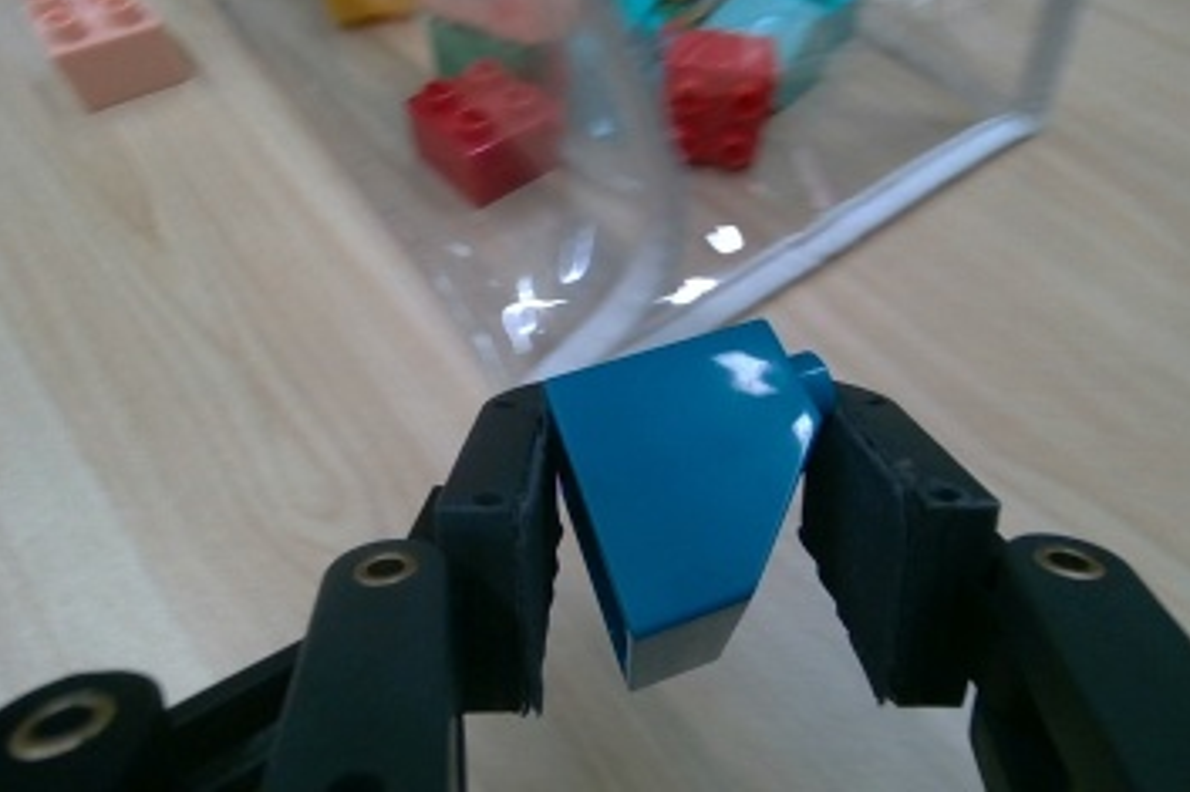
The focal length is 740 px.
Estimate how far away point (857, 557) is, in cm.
8.1
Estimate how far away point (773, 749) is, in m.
0.14
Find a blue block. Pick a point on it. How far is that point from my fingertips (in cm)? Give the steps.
Where the fingertips would meet: at (680, 431), depth ≈ 11.2 cm
Blue block: at (686, 419), depth ≈ 8.8 cm
Forward = object depth - fingertip depth = 8.8 - 11.2 = -2.4 cm
Right of the fingertips ≈ -0.1 cm
Down from the fingertips ≈ -0.3 cm
Total distance = sqrt(forward^2 + right^2 + down^2) = sqrt((-2.4)^2 + (-0.1)^2 + (-0.3)^2) = 2.4 cm
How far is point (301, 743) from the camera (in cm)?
4.8
